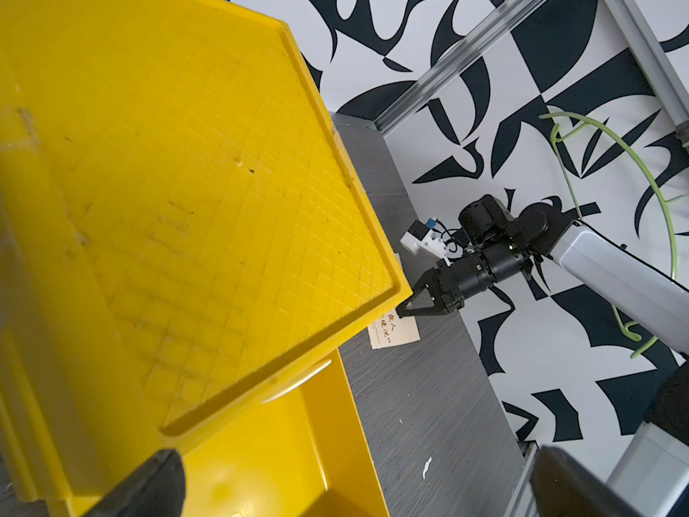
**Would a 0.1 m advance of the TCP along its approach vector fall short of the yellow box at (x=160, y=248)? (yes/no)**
No.

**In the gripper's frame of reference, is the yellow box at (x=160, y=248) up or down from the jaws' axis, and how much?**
0.027 m up.

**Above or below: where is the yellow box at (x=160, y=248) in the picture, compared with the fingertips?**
Above.

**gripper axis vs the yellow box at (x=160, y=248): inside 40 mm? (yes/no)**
No.

